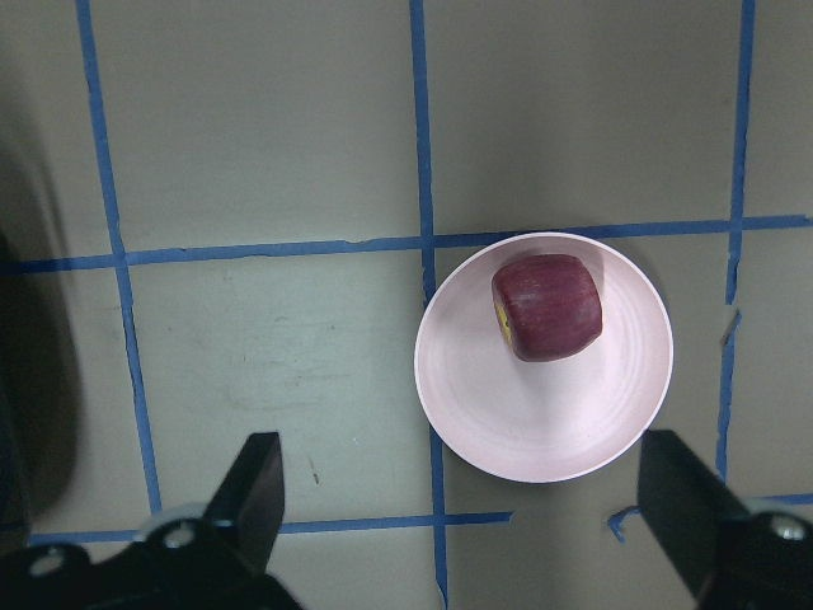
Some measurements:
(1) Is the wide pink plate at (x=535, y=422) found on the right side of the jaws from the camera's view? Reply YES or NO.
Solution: YES
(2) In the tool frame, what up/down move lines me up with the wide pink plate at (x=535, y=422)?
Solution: 4.9 inches down
